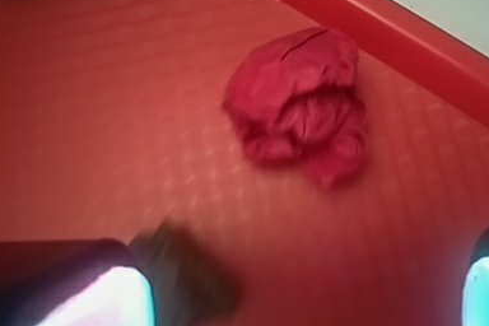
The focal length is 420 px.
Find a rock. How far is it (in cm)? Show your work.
Location: (184, 282)
Opposite edges: (145, 231), (201, 324)
Size in pixels = √((201 − 145)² + (324 − 231)²) = 109 px
Physical size ≈ 3.5 cm
Depth = focal length × physical size / size in pixels = 420 × 3.5 / 109 = 13.5 cm
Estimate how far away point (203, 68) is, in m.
0.165
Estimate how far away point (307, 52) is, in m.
0.130
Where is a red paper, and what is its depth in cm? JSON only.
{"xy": [298, 107], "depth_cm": 12.7}
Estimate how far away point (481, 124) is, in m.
0.164
